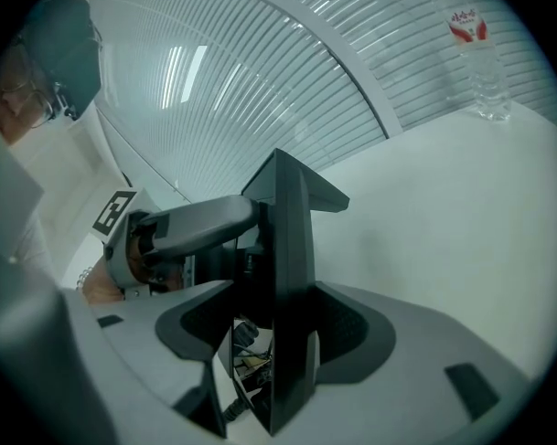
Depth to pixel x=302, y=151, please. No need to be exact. 35 centimeters
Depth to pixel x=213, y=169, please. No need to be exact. 55 centimeters
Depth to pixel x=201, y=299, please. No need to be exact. 7 centimeters
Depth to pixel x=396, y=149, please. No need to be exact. 18 centimeters
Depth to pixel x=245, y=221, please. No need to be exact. 8 centimeters
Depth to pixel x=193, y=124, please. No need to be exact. 38 centimeters
